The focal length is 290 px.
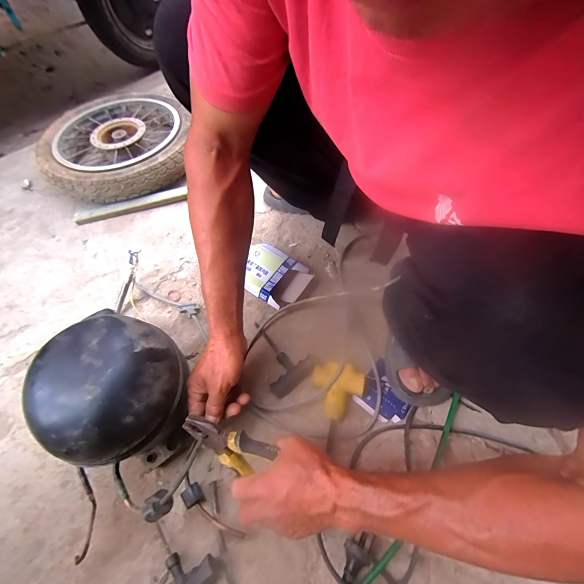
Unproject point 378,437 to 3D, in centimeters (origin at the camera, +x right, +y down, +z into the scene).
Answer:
(14.3, 23.9, 48.4)

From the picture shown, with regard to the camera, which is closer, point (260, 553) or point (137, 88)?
point (260, 553)

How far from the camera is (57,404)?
0.317 meters

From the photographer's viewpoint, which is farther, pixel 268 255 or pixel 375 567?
pixel 268 255

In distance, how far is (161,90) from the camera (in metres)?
1.058

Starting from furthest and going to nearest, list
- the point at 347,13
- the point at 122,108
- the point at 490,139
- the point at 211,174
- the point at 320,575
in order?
the point at 122,108, the point at 320,575, the point at 211,174, the point at 347,13, the point at 490,139

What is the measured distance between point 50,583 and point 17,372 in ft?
1.076

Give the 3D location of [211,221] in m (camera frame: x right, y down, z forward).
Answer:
(-0.100, -0.087, 0.364)

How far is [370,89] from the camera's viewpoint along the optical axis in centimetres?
21.5

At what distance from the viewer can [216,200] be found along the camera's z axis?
0.357 meters

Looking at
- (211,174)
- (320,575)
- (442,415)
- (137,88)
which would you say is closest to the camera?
(211,174)

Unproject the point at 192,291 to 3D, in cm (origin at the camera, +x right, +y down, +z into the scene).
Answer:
(-20.4, -0.2, 60.3)

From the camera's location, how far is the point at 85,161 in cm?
76.8

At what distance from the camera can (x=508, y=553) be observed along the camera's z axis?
0.232 meters

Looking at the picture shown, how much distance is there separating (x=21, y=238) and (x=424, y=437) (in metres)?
0.962

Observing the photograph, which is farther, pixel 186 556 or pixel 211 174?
pixel 186 556

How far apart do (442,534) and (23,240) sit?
952mm

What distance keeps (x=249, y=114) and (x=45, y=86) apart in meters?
1.416

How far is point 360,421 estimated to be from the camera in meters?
0.494

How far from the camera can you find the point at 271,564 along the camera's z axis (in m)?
0.403

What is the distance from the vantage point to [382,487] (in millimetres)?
296

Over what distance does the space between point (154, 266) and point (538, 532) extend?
66.9 cm

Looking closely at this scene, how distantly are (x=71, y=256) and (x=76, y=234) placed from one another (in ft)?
0.236
